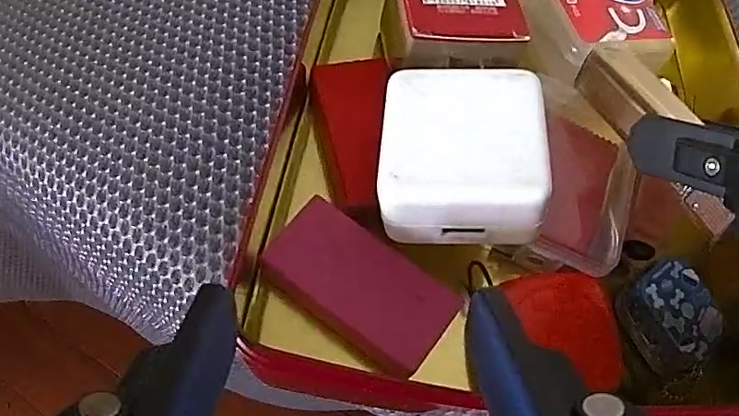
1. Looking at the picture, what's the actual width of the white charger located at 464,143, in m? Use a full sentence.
In reality, the white charger located at 464,143 is 0.050 m wide.
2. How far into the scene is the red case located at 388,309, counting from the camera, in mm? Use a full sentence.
The camera sees the red case located at 388,309 at a depth of 167 mm.
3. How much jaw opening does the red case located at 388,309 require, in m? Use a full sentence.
The width of the red case located at 388,309 is 0.031 m.
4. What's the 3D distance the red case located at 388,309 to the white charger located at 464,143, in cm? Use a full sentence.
Taking depth into account, the red case located at 388,309 and the white charger located at 464,143 are 5.5 cm apart.
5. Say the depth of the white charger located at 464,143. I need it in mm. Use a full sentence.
The z-distance from the camera to the white charger located at 464,143 is 163 mm.
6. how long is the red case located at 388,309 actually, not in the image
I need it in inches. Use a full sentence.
The longest measurement of the red case located at 388,309 is around 2.3 in.
